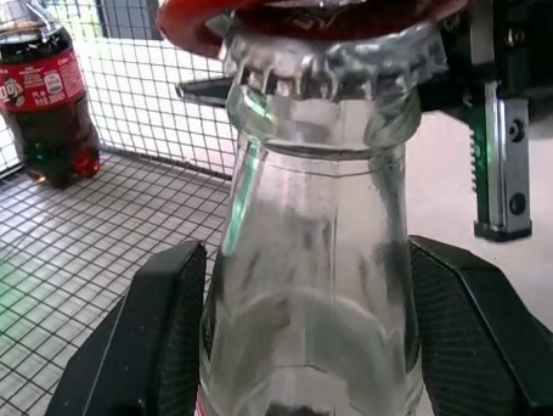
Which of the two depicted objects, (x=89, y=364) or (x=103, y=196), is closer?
(x=89, y=364)

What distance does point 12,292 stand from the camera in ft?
0.873

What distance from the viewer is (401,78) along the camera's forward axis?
71 millimetres

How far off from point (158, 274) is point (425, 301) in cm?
5.2

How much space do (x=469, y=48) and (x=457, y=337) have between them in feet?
0.268

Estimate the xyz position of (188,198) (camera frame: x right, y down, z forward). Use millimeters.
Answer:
(-62, -6, 341)

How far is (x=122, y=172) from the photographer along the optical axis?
37.3cm

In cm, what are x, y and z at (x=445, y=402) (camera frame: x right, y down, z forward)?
(3.0, 3.4, 8.4)

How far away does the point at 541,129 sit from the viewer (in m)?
0.146

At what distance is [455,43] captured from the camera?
0.422ft

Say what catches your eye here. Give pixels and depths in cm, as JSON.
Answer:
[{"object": "silver crown cap", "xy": [336, 55], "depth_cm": 6.6}]

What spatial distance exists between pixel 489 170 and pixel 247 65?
8.5 centimetres

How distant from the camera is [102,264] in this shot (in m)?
0.286

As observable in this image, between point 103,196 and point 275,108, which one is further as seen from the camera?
point 103,196

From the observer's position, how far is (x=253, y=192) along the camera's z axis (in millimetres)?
84

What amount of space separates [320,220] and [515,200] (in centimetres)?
7.5

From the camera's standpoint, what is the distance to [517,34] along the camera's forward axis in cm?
11.6

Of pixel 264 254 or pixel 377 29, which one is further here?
pixel 264 254
